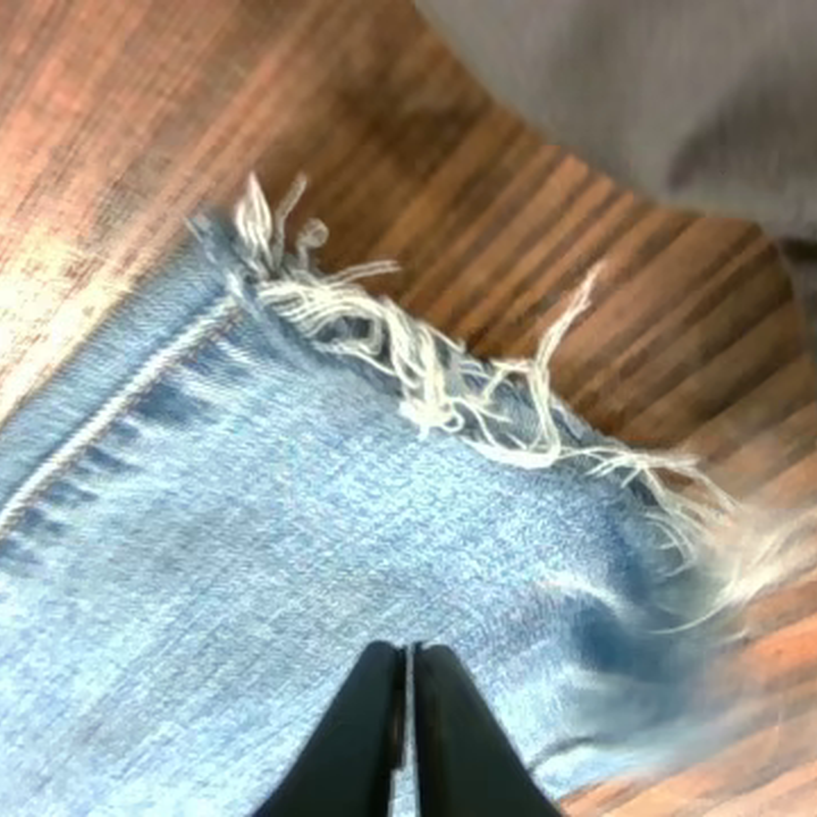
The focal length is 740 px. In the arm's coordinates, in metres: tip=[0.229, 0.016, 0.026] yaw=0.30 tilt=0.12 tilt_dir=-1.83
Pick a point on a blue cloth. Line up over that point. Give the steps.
Blue cloth: at (212, 520)
Spot straight below the gripper: (422, 508)
Offset right in the image ≈ -0.037 m
Offset up in the image ≈ -0.005 m
Image right, in the arm's axes = (cos(yaw), sin(yaw)) = (cos(0.30), sin(0.30)) = (0.955, 0.296)
Image up, in the arm's axes = (-sin(yaw), cos(yaw)) = (-0.296, 0.955)
Move = offset right × image right + offset up × image up = -0.037 × (0.955, 0.296) + (-0.005) × (-0.296, 0.955) = (-0.034, -0.016) m
Target = tip + move = (0.229, 0.016) + (-0.034, -0.016) = (0.195, 0.000) m
Length of the move = √((-0.034)² + (-0.016)²) = 0.038 m
Lined up before moving (within 0.02 m)? 0.038 ≥ 0.02, so no
